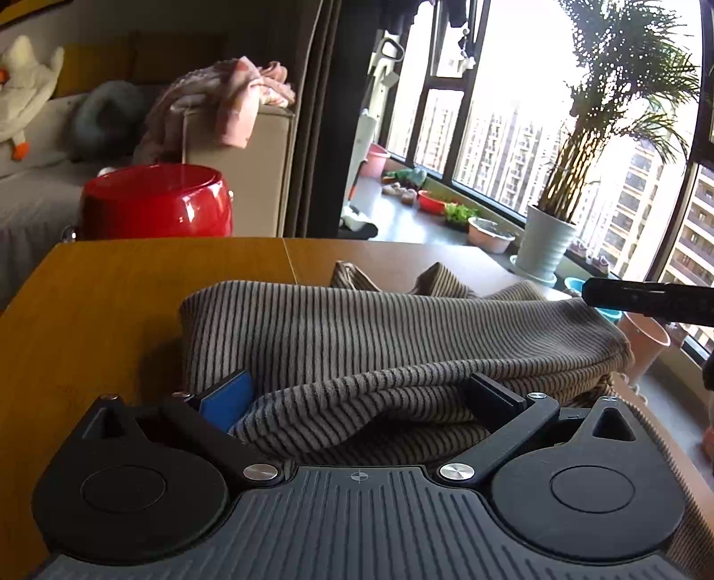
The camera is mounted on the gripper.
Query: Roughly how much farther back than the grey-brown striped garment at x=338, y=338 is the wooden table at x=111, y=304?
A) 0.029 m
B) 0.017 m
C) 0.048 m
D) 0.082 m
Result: C
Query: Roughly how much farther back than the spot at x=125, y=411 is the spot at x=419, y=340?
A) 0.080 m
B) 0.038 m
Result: A
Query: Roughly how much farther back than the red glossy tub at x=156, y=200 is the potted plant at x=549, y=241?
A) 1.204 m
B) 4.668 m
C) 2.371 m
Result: A
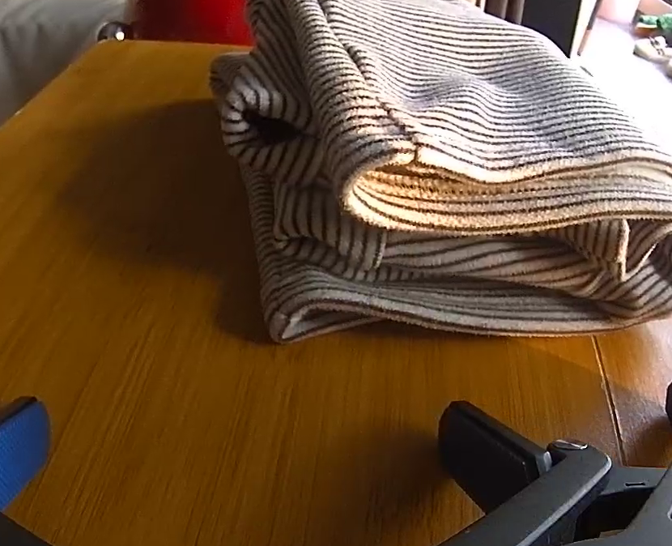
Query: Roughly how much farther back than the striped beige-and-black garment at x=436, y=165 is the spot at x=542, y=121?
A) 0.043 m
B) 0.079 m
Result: A
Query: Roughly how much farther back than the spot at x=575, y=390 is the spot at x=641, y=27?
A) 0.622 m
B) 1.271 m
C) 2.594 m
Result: C
